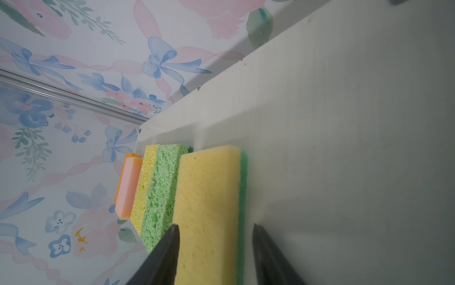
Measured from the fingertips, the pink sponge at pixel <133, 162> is 9.7 in away.
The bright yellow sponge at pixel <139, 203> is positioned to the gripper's left.
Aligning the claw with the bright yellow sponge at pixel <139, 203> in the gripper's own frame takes 4.5 in to the left and 3.9 in down.
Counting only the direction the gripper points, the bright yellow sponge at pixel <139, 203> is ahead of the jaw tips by 4.7 in.
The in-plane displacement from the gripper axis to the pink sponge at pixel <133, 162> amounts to 5.8 in to the left and 2.9 in down.
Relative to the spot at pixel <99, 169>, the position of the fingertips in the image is lower.
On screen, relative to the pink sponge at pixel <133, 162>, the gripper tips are lower.
